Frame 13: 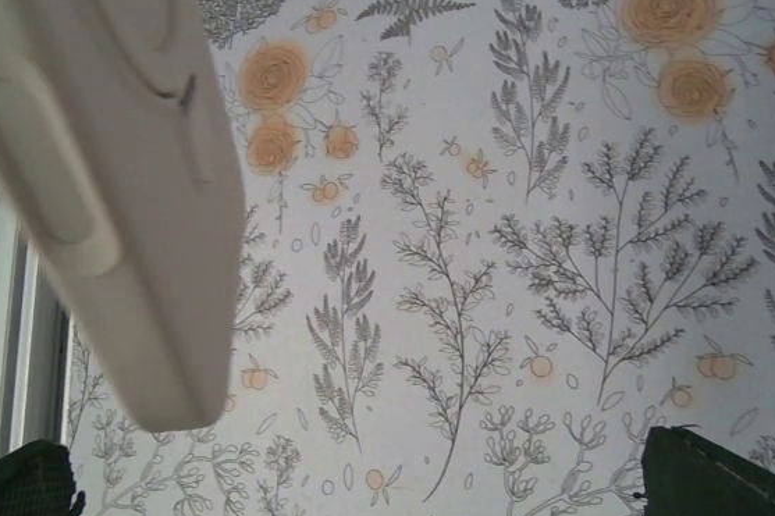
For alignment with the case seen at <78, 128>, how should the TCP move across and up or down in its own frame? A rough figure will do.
Pointing the fingers straight at the case seen at <78, 128> calls for a shift of 3 cm left and 6 cm up.

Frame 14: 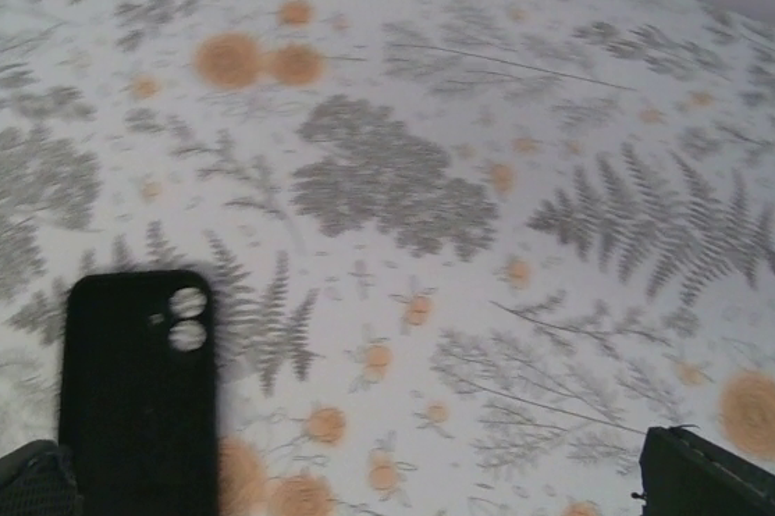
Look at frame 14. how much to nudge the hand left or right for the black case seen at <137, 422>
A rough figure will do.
Measured sideways from the fingers, the position of the black case seen at <137, 422> is 11 cm left.

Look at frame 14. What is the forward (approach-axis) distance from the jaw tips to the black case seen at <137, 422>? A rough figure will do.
The remaining forward travel before the fingers are even with the black case seen at <137, 422> is 16 cm.

